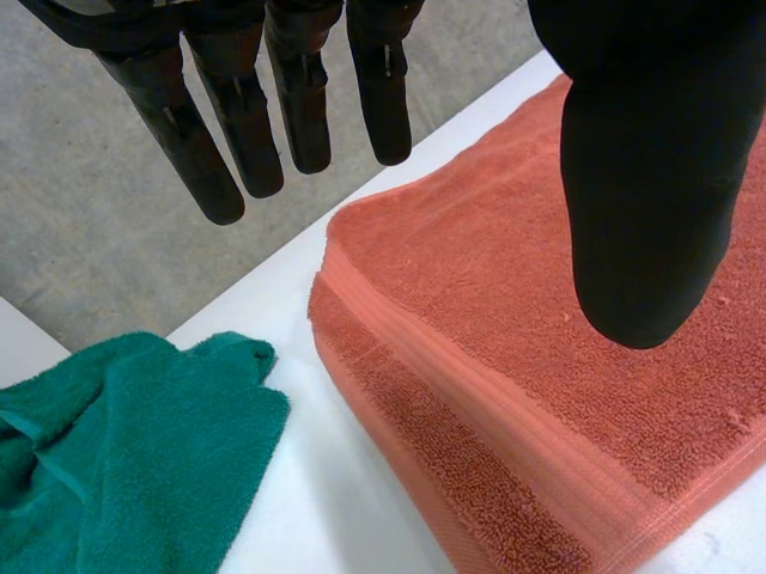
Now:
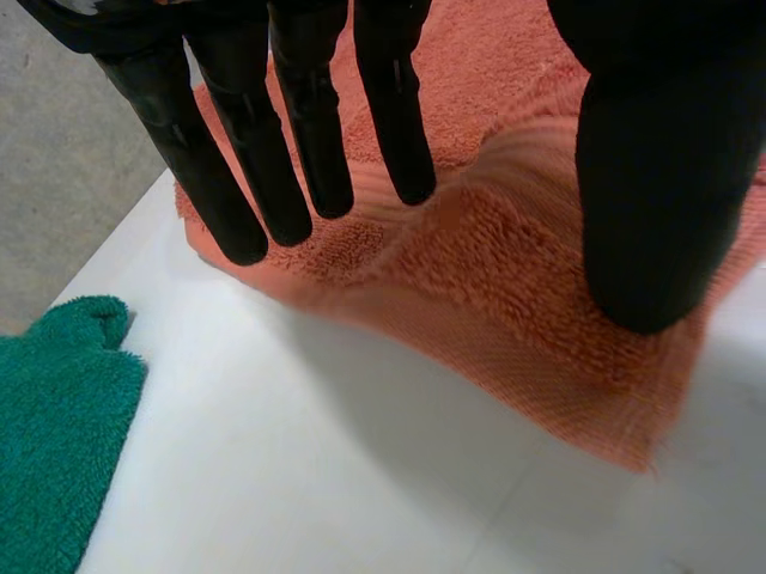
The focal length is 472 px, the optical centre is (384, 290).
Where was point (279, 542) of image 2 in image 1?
[393, 558]
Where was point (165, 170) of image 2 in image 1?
[302, 233]
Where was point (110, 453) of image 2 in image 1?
[263, 465]
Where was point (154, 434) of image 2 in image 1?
[297, 460]
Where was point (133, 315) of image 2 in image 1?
[276, 358]
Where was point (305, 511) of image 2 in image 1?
[414, 542]
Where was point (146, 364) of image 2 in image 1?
[291, 404]
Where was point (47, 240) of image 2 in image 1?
[200, 270]
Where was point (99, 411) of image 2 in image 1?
[259, 432]
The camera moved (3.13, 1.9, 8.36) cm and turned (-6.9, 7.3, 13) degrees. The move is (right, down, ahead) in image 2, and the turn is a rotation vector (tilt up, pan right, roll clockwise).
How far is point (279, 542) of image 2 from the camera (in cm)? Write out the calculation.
Match in image 1: (393, 558)
Lens distortion: small
Corrected for the turn = (393, 558) rotated by (6.9, -7.3, -13) degrees = (385, 486)
Parallax in x = 385 − 279 = 106 px
Pixels from centre = 385 − 384 = 1 px
Depth = (focal length × move right − pixels from centre × move ahead) ÷ parallax = (472 × 3.13 − 1 × 8.36) ÷ 106 = (1477.36 − 8.36) ÷ 106 = 1469 ÷ 106 = 13.9 cm
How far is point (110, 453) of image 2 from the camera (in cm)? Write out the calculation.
Match in image 1: (263, 465)
Lens distortion: small
Corrected for the turn = (263, 465) rotated by (6.9, -7.3, -13) degrees = (240, 437)
Parallax in x = 240 − 110 = 130 px
Pixels from centre = 240 − 384 = -144 px
Depth = (focal length × move right − pixels from centre × move ahead) ÷ parallax = (472 × 3.13 − (-144) × 8.36) ÷ 130 = (1477.36 − (-1203.84)) ÷ 130 = 2681.2 ÷ 130 = 20.6 cm
